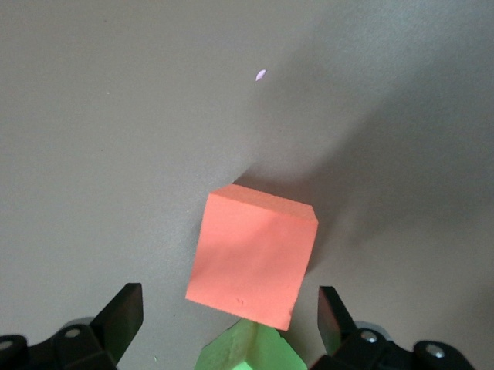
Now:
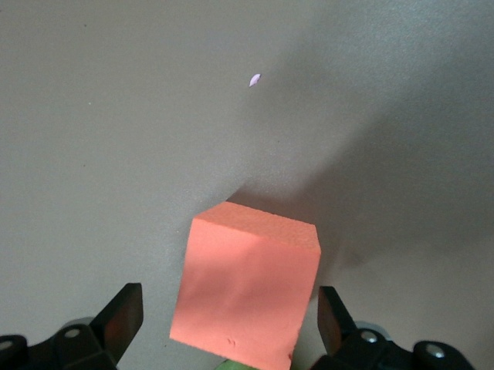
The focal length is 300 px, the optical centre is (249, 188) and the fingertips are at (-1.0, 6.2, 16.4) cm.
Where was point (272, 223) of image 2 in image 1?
[275, 202]
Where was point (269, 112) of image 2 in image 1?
[273, 104]
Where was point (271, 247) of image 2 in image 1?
[276, 218]
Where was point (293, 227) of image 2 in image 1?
[293, 205]
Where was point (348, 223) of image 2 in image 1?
[341, 204]
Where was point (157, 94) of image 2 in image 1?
[171, 86]
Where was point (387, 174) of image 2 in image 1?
[376, 161]
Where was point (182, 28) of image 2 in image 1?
[195, 26]
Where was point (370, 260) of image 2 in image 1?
[360, 237]
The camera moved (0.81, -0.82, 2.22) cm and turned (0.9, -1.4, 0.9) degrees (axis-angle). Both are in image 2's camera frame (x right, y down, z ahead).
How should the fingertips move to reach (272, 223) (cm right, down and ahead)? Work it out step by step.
Match in image 1: (275, 202)
Lens distortion: small
Corrected for the turn = (275, 202) rotated by (-0.9, 1.4, -0.9) degrees = (283, 206)
Disparity in y = 206 - 223 = -17 px
Pixels from centre = 206 - 188 = 18 px
Depth = (focal length · move down - pixels from centre · move ahead) / disparity = (300 · (-0.82) - 18 · 2.22) / (-17) = (-246 - 39.96) / (-17) = -285.96 / (-17) = 16.8 cm
Right of the camera = (x - centre x) · depth / focal length = (272 - 249) · 16.8 / 300 = 1.3 cm
Down from the camera = (y - centre y) · depth / focal length = (223 - 188) · 16.8 / 300 = 2.0 cm
From the fingertips = (right, down, depth) - fingertips = (1.3, 2.0, 16.8) - (-1.0, 6.2, 16.4) = (2.3, -4.2, 0.4) cm
Between the fingers? no
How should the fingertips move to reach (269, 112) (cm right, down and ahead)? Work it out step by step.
Match in image 1: (273, 104)
Lens distortion: small
Corrected for the turn = (273, 104) rotated by (-0.9, 1.4, -0.9) degrees = (279, 108)
Disparity in x = 279 - 269 = 10 px
Pixels from centre = 279 - 249 = 30 px
Depth = (focal length · move right - pixels from centre · move ahead) / disparity = (300 · 0.81 - 30 · 2.22) / 10 = (243 - 66.6) / 10 = 176.4 / 10 = 17.6 cm
Right of the camera = (x - centre x) · depth / focal length = (269 - 249) · 17.6 / 300 = 1.2 cm
Down from the camera = (y - centre y) · depth / focal length = (112 - 188) · 17.6 / 300 = -4.5 cm
From the fingertips = (right, down, depth) - fingertips = (1.2, -4.5, 17.6) - (-1.0, 6.2, 16.4) = (2.2, -10.7, 1.2) cm
Between the fingers? no
